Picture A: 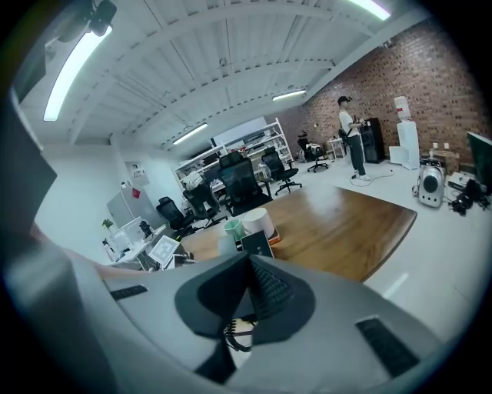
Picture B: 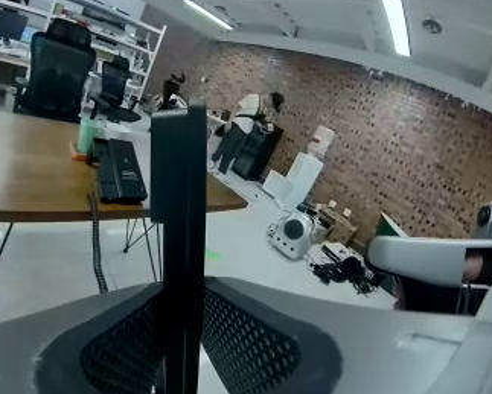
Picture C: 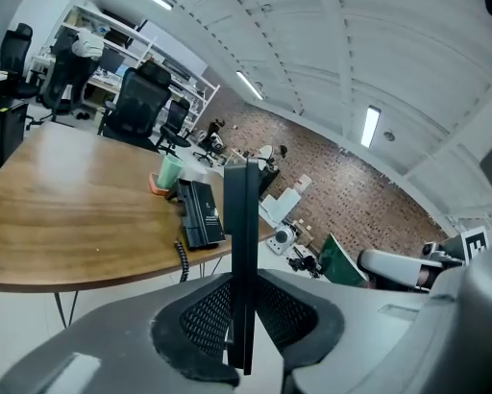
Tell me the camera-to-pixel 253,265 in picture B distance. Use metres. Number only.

1.7

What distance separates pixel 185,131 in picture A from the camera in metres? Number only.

3.2

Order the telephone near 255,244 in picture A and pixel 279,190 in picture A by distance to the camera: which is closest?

telephone near 255,244 in picture A

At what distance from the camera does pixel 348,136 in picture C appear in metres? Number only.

2.7

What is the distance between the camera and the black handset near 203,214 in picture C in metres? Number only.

0.4

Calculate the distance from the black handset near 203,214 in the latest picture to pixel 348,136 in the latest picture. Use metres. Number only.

3.6

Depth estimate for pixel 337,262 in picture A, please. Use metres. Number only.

0.2

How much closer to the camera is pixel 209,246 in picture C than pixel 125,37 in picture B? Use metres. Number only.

2.4

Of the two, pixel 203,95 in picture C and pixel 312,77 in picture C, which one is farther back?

pixel 203,95 in picture C

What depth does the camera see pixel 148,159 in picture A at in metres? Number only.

2.3

